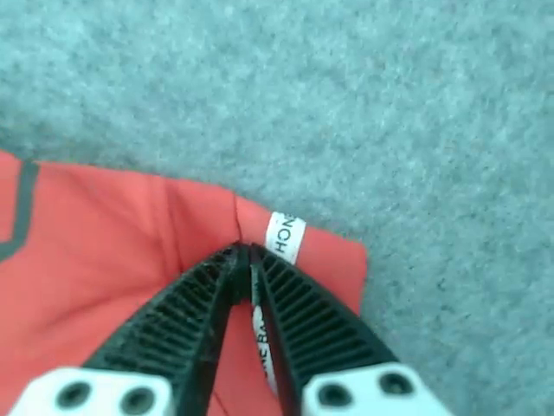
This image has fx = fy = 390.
Operator: 26cm — is the spot at pixel (x=332, y=228) closer than that to the camera? Write 1 for yes and 0 for no.
Robot: 1
Operator: How far does the camera sit from the spot at pixel (x=296, y=181)? Answer in a sentence.
Robot: The range from the camera to the spot at pixel (x=296, y=181) is 11.7cm.
Operator: How far is the white label @ (x=285, y=237) from where the picture was taken? Answer in a sentence.
Robot: The estimated depth of the white label @ (x=285, y=237) from the camera is 12.2cm.
Operator: camera to the spot at pixel (x=296, y=212) distance pls
Answer in a sentence.
Robot: From where the picture was taken, the spot at pixel (x=296, y=212) is about 12.0cm away.
